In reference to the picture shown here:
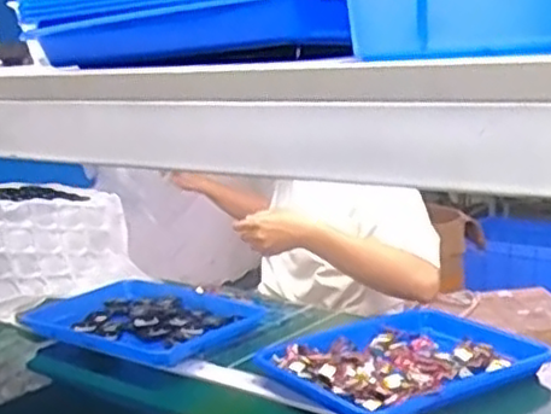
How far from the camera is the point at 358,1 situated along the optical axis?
39.4 cm

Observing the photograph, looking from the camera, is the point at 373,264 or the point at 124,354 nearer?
the point at 124,354

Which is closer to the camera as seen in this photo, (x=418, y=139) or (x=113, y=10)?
(x=418, y=139)

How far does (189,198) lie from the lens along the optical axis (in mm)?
2025

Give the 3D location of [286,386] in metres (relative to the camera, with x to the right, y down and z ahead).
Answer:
(0.013, 0.225, 0.969)

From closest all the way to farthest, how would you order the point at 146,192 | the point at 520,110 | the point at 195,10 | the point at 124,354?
the point at 520,110, the point at 195,10, the point at 124,354, the point at 146,192

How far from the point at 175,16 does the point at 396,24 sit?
163 millimetres

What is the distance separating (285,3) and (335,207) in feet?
3.011

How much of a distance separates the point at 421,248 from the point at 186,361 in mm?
470

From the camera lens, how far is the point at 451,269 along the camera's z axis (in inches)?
101.59

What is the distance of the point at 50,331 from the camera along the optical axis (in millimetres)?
1178

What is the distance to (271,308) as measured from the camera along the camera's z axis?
1256mm

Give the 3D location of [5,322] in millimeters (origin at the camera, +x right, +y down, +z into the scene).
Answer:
(-438, 188, 1245)

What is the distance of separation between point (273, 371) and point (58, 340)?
14.61 inches

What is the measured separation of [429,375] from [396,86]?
64.8cm

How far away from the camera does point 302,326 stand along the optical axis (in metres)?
1.194

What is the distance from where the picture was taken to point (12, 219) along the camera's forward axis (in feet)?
4.447

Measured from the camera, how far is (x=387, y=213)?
4.443 feet

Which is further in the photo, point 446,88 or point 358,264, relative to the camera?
point 358,264

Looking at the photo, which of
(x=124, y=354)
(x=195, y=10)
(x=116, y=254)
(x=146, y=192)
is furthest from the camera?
(x=146, y=192)

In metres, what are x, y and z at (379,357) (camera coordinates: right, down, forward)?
(0.131, 0.193, 0.997)

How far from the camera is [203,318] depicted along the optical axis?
116.6 cm

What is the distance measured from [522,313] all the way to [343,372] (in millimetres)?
1625
